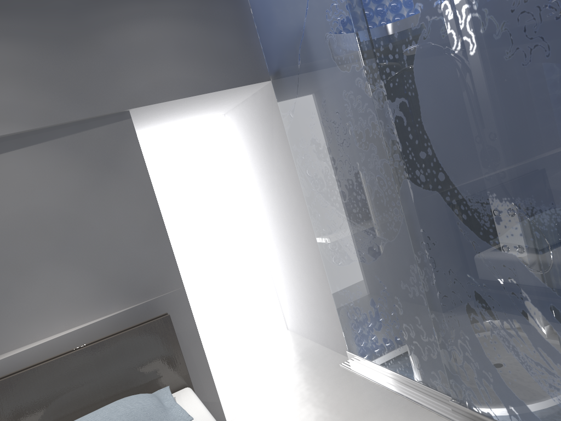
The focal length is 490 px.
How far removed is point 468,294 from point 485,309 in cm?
10

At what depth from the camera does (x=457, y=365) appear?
7.60ft

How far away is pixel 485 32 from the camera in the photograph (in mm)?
1654

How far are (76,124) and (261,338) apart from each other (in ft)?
8.24

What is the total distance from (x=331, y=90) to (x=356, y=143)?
12.9 inches

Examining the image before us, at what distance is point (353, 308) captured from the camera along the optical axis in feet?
10.3

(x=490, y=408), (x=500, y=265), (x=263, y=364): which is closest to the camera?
(x=500, y=265)

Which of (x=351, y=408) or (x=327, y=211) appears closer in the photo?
(x=351, y=408)

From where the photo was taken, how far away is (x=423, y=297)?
2.44m

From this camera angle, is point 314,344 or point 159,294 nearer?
point 159,294

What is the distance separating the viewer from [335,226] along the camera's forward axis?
3022 millimetres

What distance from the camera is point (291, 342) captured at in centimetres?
407

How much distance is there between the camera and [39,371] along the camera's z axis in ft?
7.96

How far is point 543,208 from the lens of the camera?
5.44ft

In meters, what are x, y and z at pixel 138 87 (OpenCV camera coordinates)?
(-0.84, -0.72, 2.85)

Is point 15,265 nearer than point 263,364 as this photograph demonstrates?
Yes

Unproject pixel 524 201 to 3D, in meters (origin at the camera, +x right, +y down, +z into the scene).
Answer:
(0.86, -0.03, 1.72)

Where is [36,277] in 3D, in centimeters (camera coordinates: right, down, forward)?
(-132, 36, 263)

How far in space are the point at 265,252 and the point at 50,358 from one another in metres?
2.14

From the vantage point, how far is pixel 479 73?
172 cm

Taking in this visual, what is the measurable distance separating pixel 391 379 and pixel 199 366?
1.17m

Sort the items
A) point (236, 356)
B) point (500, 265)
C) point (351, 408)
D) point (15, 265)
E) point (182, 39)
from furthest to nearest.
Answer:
point (236, 356) → point (182, 39) → point (351, 408) → point (15, 265) → point (500, 265)

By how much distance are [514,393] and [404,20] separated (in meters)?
1.61
